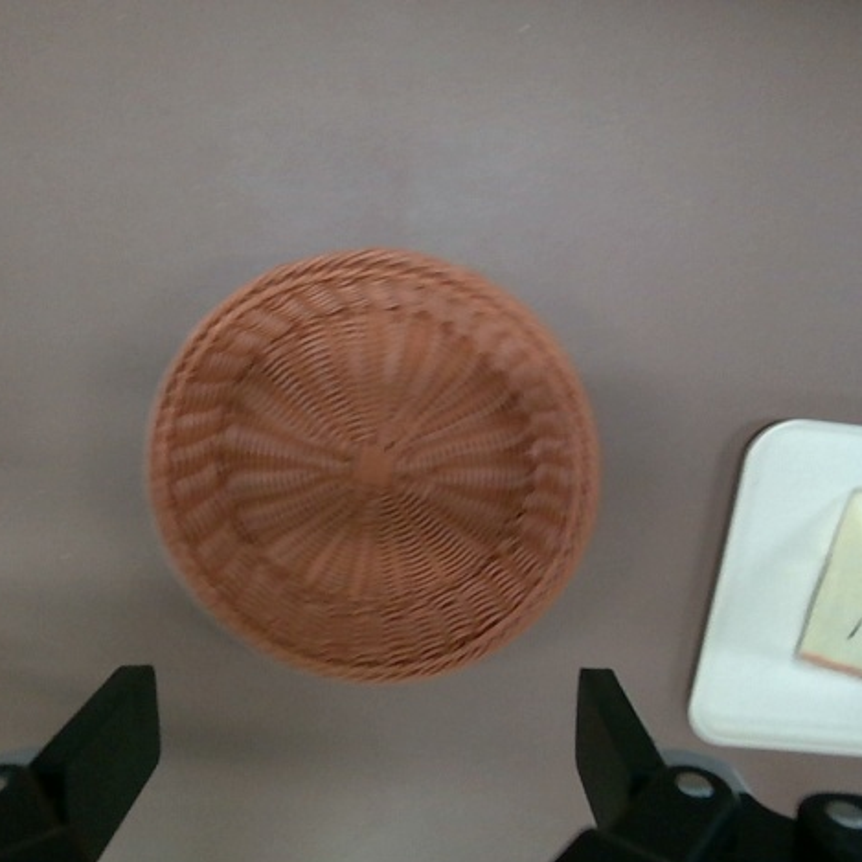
[INFO] the round reddish-brown wicker basket located at (374, 432) along-axis offset from fingertips (m): 0.340
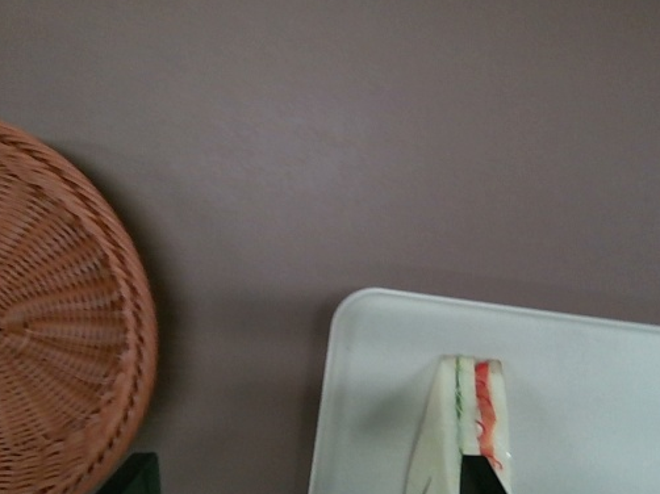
[INFO] the triangular white-bread sandwich located at (467, 422) along-axis offset from fingertips (m): 0.194
